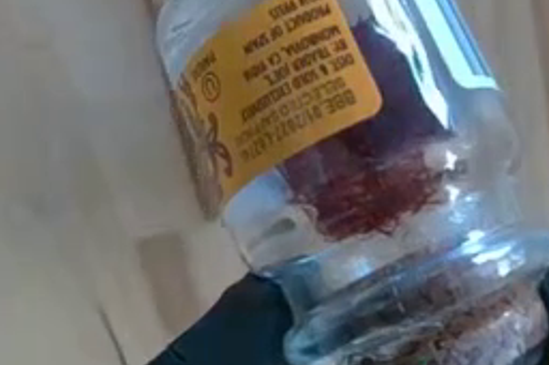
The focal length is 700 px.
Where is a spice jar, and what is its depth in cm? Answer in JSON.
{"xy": [339, 101], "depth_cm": 8.4}
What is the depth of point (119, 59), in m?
0.128
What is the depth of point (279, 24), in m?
0.088
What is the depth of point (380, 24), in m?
0.087
